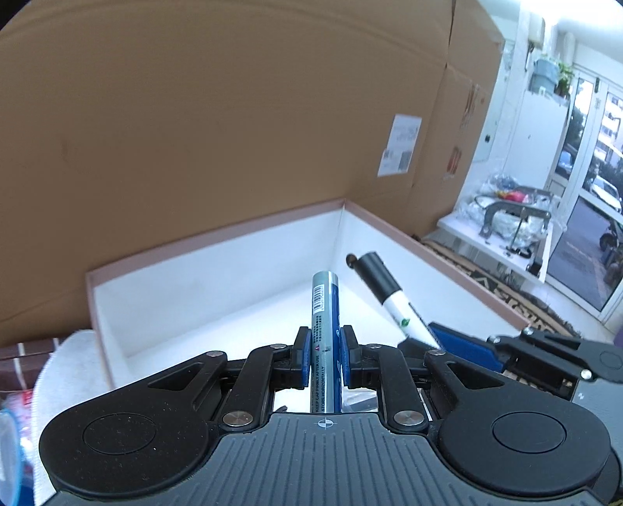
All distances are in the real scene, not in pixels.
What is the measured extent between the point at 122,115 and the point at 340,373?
21.1 centimetres

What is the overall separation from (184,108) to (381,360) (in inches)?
8.18

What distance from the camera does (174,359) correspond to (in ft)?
0.88

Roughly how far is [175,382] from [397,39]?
0.38 m

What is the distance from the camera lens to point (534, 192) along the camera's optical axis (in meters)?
0.78

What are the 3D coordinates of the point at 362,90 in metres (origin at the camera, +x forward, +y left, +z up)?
(0.275, -0.043, 0.191)

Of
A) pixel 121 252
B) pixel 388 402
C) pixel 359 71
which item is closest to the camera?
pixel 388 402

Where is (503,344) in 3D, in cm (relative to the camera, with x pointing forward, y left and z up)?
(13.8, -10.3, -4.5)

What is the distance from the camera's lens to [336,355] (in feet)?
0.42

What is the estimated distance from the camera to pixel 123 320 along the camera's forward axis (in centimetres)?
22.4

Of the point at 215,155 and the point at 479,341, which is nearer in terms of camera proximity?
the point at 479,341

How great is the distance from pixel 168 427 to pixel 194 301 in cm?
24.8

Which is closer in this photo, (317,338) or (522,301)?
(317,338)

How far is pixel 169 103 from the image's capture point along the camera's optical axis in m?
0.16

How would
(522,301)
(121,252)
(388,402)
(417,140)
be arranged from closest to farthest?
(388,402)
(121,252)
(417,140)
(522,301)

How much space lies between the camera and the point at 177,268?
0.24m

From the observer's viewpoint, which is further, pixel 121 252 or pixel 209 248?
pixel 209 248

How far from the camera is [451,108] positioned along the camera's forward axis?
1.392 feet

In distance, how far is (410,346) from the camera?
0.16 m

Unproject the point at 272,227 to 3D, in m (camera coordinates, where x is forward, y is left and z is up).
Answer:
(0.302, 0.053, 0.039)

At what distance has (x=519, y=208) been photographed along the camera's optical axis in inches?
22.10

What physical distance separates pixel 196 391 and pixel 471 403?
0.07m

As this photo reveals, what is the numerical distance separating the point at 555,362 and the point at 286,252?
28.9cm
